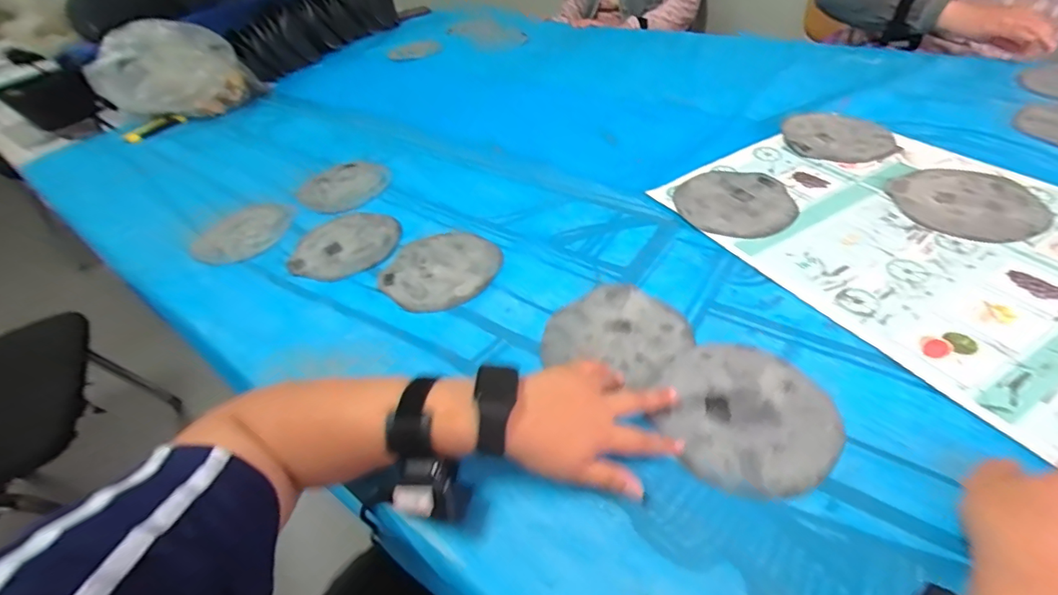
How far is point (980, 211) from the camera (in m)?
0.574
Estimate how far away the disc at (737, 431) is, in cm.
41.1
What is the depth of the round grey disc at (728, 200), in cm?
62.3
